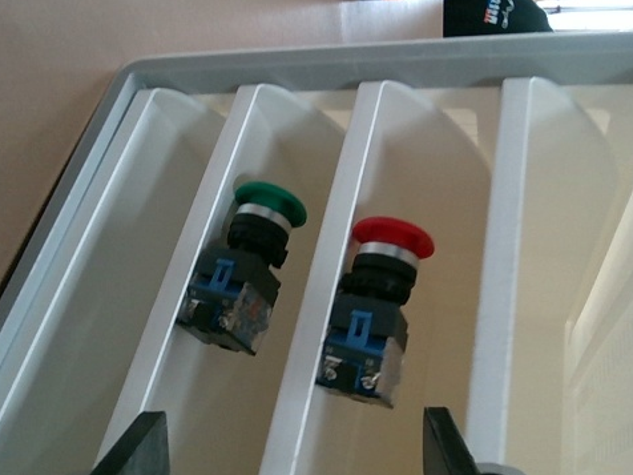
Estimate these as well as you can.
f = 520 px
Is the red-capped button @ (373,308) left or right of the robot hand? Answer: right
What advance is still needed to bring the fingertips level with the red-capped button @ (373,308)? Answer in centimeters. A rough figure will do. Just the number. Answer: 5
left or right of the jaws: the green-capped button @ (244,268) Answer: left
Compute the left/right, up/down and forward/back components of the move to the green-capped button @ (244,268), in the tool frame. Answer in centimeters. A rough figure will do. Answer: 3 left; 4 up; 7 forward
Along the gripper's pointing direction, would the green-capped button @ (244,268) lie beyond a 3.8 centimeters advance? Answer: yes
